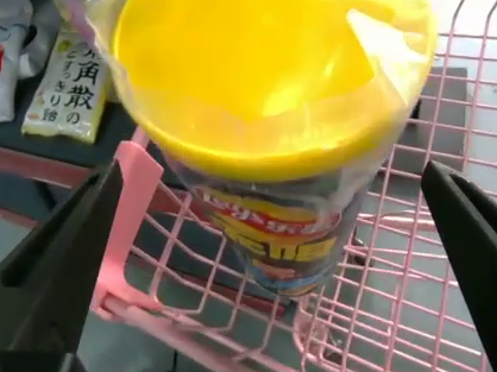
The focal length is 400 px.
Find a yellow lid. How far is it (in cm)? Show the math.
Position in the image: (274, 61)
Opposite edges: (126, 77), (425, 77)
Span in the image = 425 − 126 = 299 px
Physical span ≈ 6.1 cm
Distance = focal length × physical span / span in the image = 400 × 6.1 / 299 = 8.2 cm
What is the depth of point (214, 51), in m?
0.081
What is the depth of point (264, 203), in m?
0.098
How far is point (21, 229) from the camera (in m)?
1.120
